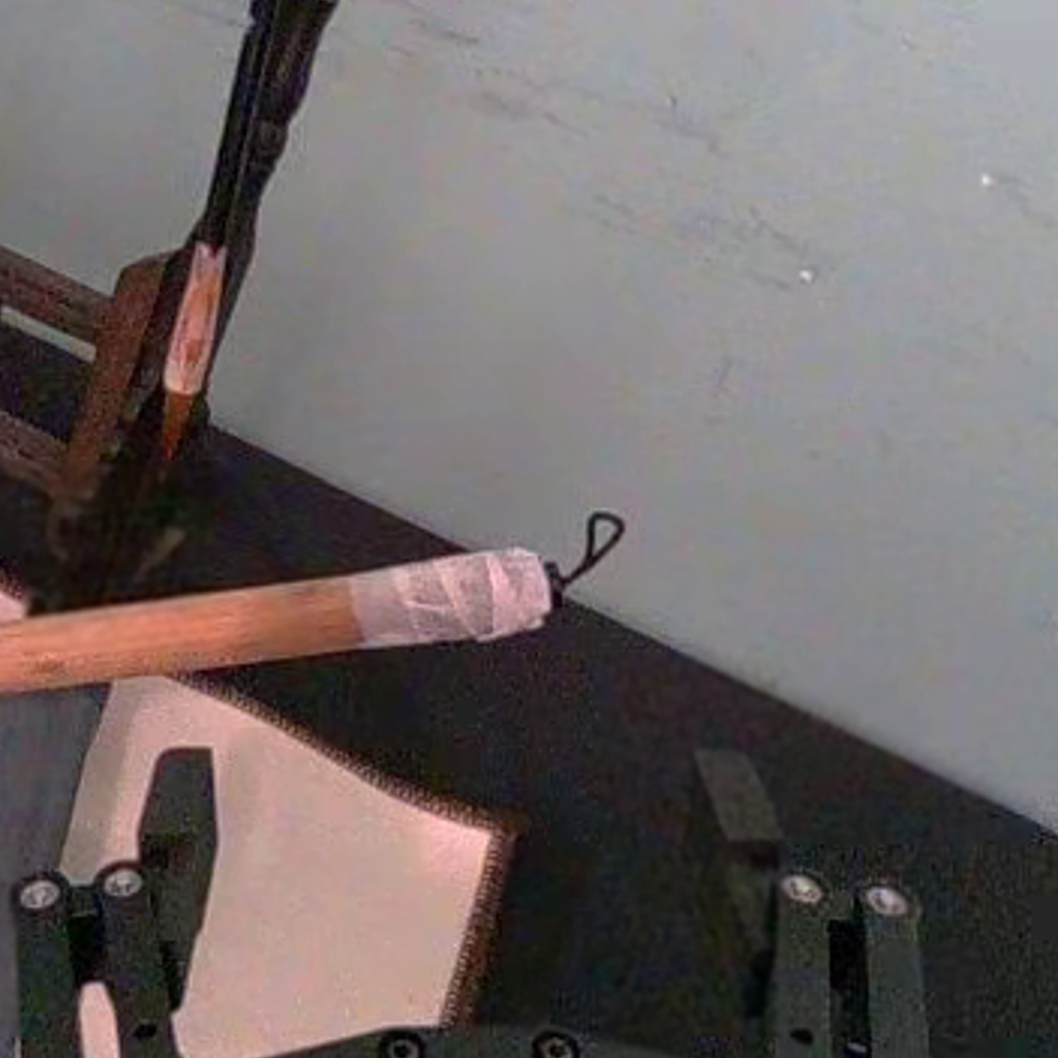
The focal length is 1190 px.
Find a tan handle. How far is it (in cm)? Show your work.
Pixel: (482, 593)
Edge pixels: (229, 594), (238, 665)
Size in pixels = √((238 - 229)² + (665 - 594)²) = 72 px
Real size ≈ 1.3 cm
Distance from the camera = focal length · real size / size in pixels = 1190 · 1.3 / 72 = 21.5 cm
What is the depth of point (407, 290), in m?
0.459
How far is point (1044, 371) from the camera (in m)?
0.406
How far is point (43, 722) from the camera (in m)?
0.254
